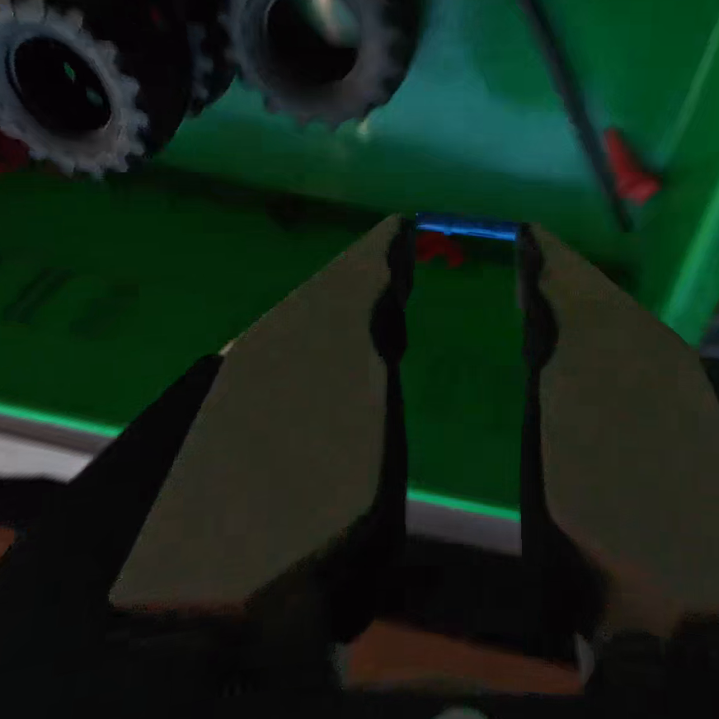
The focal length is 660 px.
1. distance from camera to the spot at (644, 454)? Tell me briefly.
About 0.076 m from the camera.
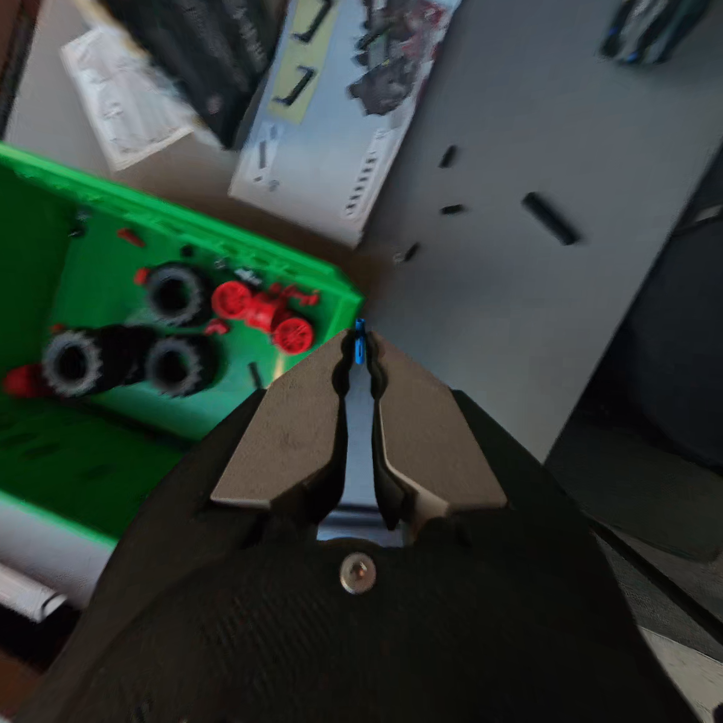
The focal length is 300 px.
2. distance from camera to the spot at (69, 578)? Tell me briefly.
About 0.318 m from the camera.
